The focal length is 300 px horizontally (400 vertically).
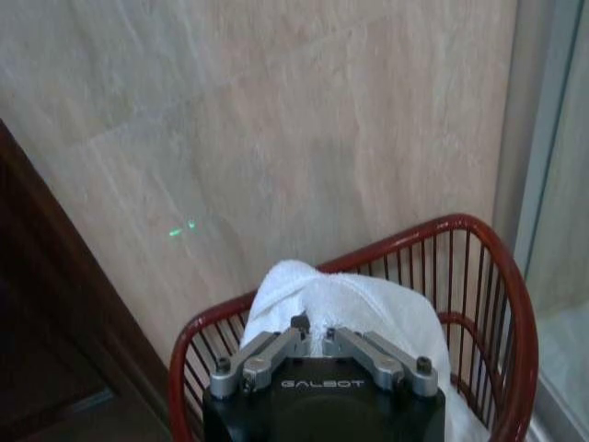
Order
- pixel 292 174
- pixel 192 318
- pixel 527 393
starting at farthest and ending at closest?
pixel 192 318 > pixel 292 174 > pixel 527 393

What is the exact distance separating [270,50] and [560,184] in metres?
0.376

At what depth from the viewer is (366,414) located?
4.46 inches

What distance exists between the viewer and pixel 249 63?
0.887 ft

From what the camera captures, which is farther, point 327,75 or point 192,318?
point 192,318

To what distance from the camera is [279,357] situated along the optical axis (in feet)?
0.480

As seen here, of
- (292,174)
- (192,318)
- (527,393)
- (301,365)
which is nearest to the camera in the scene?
(301,365)

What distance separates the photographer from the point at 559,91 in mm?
308

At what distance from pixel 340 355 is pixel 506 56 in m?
0.294

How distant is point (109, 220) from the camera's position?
0.321 m

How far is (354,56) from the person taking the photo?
28.0cm

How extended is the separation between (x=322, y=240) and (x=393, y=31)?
186 mm

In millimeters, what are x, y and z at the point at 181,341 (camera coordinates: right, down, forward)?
(-144, 105, 369)

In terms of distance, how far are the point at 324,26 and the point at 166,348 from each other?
0.366m

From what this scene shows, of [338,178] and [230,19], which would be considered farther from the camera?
[338,178]

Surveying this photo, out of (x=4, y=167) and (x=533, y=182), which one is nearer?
(x=4, y=167)

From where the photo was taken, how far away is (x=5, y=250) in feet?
0.976

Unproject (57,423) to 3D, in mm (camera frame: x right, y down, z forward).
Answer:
(-446, 272, 552)

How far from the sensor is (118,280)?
0.355 meters

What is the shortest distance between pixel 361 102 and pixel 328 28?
0.064m

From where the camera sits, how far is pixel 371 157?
330mm

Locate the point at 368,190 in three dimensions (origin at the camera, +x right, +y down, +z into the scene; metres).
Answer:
(0.082, -0.033, 0.348)

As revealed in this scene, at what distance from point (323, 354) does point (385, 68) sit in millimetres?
216
